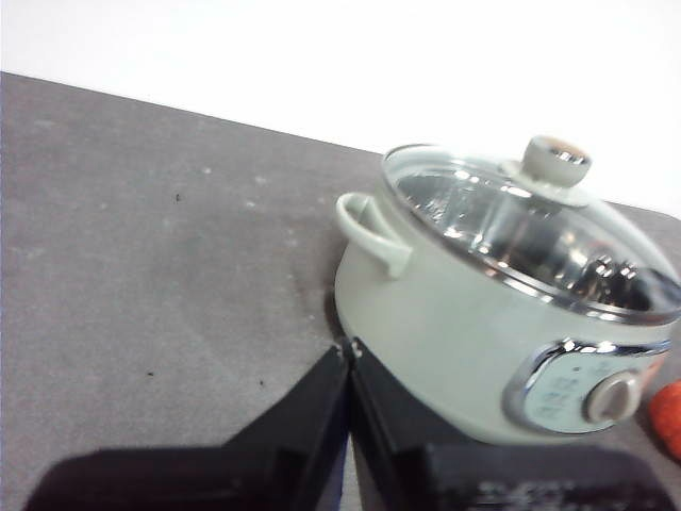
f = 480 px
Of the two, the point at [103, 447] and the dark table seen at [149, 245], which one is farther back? The dark table seen at [149, 245]
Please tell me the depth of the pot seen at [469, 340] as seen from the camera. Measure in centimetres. 29.8 centimetres
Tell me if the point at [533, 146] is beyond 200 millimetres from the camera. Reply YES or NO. YES
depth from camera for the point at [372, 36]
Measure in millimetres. 762 millimetres
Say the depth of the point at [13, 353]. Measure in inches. 12.1 inches
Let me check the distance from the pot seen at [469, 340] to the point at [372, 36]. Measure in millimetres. 611 millimetres
